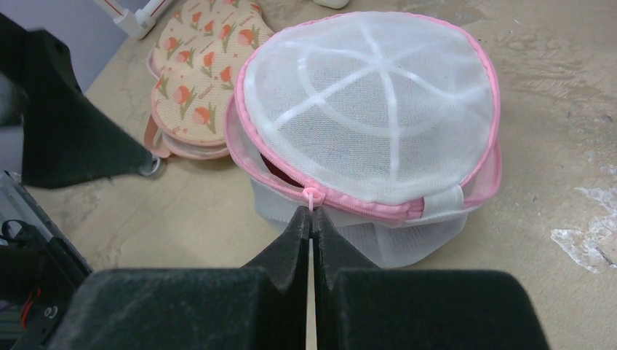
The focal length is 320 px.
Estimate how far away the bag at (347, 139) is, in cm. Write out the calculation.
Real span ≈ 14.5 cm
Opposite edges: (227, 143), (496, 136)
Span in the image = √((496 - 227)² + (143 - 136)²) = 269 px
Depth = focal length × real span / span in the image = 320 × 14.5 / 269 = 17.2 cm
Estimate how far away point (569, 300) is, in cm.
19.8
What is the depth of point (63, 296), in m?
0.371
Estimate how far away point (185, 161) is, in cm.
39.6
